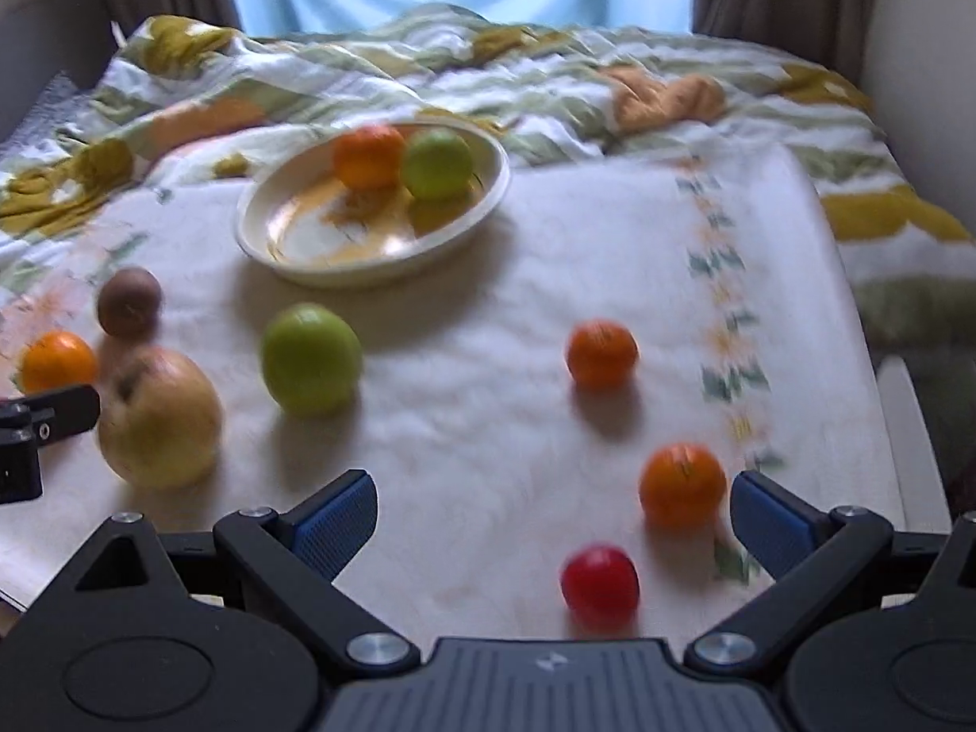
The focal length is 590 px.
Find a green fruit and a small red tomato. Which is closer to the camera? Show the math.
Green fruit: pixel (309, 356), depth ≈ 26.5 cm
Small red tomato: pixel (601, 578), depth ≈ 20.8 cm
Compare the depths: 20.8 < 26.5
Closer: small red tomato
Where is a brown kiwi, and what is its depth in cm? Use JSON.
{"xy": [128, 302], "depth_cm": 31.4}
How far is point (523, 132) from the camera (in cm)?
74.1
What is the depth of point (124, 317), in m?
0.314
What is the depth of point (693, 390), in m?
0.294
